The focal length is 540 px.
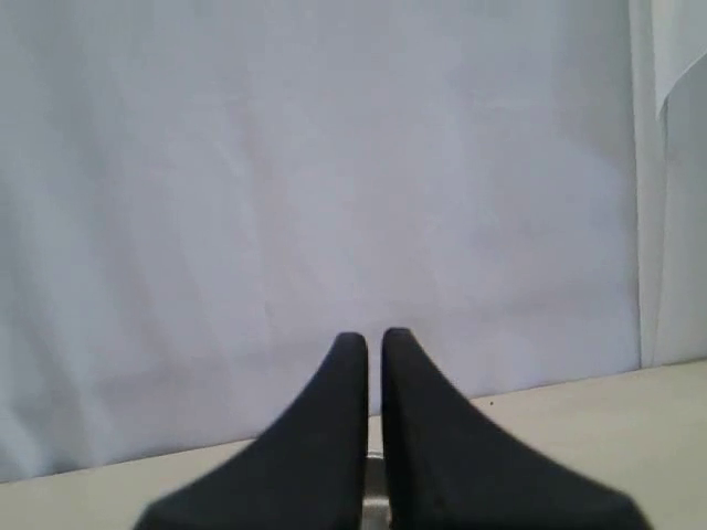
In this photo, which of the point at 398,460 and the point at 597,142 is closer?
the point at 398,460

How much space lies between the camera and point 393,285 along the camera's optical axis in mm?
679

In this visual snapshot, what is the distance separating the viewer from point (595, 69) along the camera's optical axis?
610mm

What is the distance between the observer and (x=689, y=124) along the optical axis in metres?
0.613

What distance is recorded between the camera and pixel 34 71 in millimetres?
626

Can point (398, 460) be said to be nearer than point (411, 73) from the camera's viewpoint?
Yes

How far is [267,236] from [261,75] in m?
0.189

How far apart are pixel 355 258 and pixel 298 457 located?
1.983ft

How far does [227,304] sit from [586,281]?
446mm

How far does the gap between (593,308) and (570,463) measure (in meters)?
0.207

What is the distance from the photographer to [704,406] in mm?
595

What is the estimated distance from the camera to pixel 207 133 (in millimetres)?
638

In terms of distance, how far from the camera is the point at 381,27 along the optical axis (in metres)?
0.604

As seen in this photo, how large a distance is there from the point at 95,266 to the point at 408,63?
17.82 inches

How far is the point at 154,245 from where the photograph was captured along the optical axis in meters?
0.675

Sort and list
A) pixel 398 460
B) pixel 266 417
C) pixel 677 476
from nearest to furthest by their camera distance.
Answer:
pixel 398 460 < pixel 677 476 < pixel 266 417

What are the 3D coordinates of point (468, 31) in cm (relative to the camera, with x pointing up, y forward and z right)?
(23.4, 60.4, 12.8)

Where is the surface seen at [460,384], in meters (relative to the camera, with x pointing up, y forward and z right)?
(-0.184, 0.710, 0.140)

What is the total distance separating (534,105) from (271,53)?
30.3 centimetres

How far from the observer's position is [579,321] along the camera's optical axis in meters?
0.684

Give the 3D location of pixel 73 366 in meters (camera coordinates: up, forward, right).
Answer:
(-0.161, 0.719, -0.365)

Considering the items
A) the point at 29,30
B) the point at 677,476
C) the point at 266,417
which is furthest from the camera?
the point at 266,417

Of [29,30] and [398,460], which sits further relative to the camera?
[29,30]
